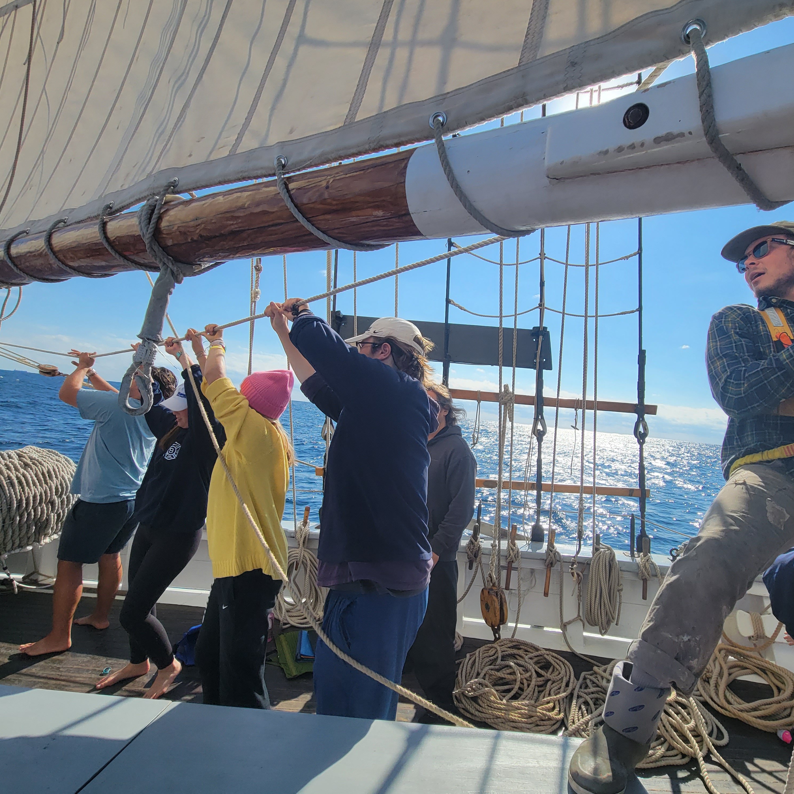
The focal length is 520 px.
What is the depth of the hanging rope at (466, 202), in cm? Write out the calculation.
Opposite edges: (430, 116), (522, 236)
True size ≈ 27.4 cm
Size in the image = √((522 - 430)² + (236 - 116)²) = 151 px
Depth = focal length × true size / size in the image = 520 × 27.4 / 151 = 94.4 cm
